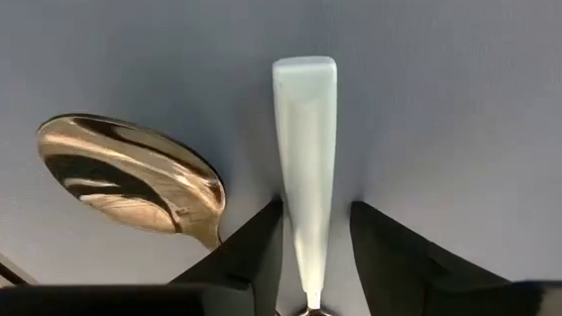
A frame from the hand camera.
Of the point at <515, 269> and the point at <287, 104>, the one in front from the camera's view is the point at <287, 104>.
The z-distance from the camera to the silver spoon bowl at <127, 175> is 9 cm.
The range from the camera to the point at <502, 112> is 8 cm.
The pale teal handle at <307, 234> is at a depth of 10 cm.
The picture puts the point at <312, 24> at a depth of 7 cm.
